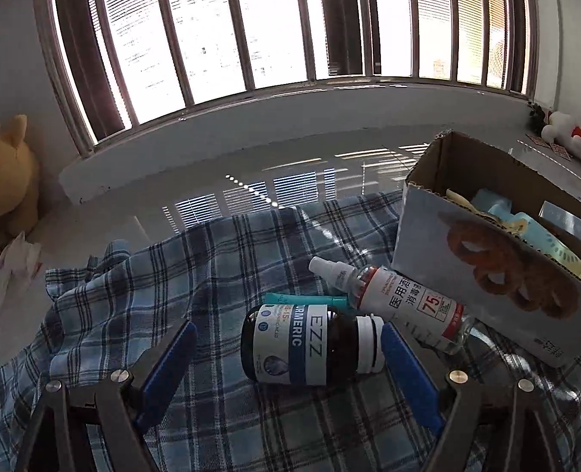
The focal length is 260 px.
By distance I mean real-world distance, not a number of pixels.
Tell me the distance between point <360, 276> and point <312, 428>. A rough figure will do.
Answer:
approximately 12 centimetres
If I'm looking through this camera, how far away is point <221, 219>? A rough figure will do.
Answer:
approximately 28 centimetres
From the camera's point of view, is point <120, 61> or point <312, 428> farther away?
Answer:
point <120, 61>
